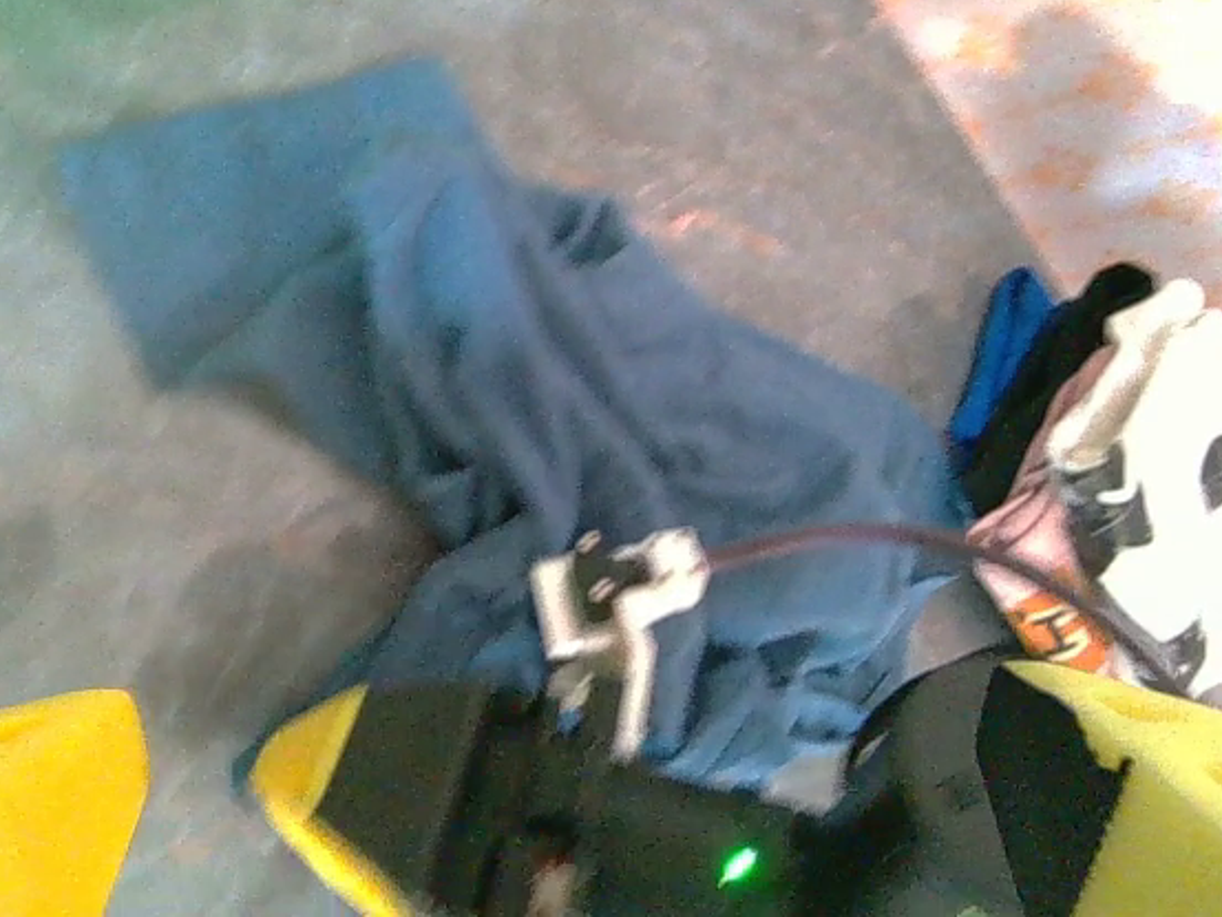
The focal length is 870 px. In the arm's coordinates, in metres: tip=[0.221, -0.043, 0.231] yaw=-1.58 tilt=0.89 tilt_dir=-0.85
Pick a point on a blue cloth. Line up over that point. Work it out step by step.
Blue cloth: at (323, 253)
Where the gripper would land: (68, 560)
Gap right in the image ≈ 0.081 m
Gap up in the image ≈ 0.107 m
Image right, in the arm's axes = (cos(yaw), sin(yaw)) = (cos(-1.58), sin(-1.58)) = (-0.009, -1.000)
Image up, in the arm's axes = (-sin(yaw), cos(yaw)) = (1.000, -0.009)
Move = gap right * image right + gap up * image up = 0.081 * (-0.009, -1.000) + 0.107 * (1.000, -0.009) = (0.106, -0.082) m
Target = tip + move = (0.221, -0.043) + (0.106, -0.082) = (0.327, -0.125) m
Distance to move = sqrt(0.106^2 + (-0.082)^2) = 0.134 m
Already lined up (within 0.02 m)? 0.134 >= 0.02, so no
